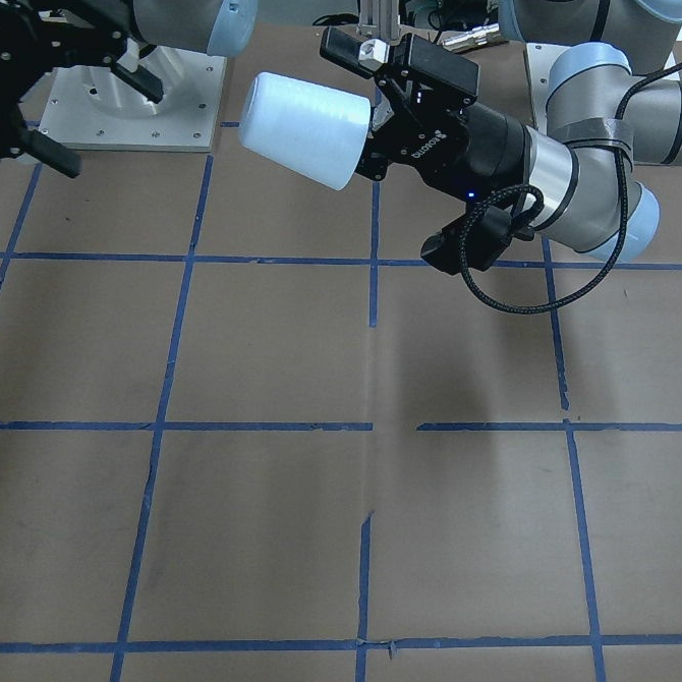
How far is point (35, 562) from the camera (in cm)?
75.9
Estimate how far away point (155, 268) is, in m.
0.947
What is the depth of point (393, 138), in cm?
54.1
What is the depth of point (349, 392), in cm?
87.1
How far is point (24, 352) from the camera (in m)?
0.877
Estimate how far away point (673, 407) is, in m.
0.880
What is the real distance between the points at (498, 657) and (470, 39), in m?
0.931
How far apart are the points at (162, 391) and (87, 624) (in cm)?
26.5
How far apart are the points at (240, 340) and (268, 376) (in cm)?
6.4
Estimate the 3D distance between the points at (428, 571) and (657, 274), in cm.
51.2
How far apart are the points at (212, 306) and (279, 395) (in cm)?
16.0
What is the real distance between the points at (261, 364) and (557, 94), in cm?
49.0
